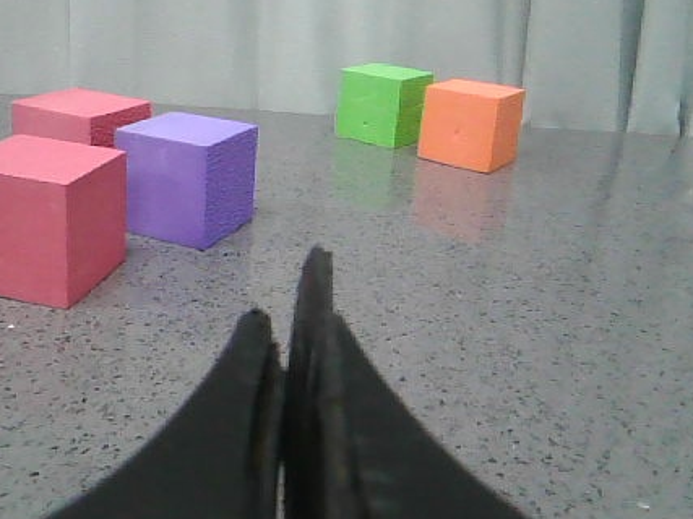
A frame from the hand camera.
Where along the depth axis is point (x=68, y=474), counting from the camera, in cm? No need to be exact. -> I'd estimate 26 cm.
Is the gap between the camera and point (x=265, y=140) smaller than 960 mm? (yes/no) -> yes
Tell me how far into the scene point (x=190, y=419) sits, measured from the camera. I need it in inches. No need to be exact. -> 3 in, roughly.
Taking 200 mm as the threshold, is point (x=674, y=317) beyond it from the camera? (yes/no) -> yes
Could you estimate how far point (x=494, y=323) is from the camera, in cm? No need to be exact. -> 39 cm or so.
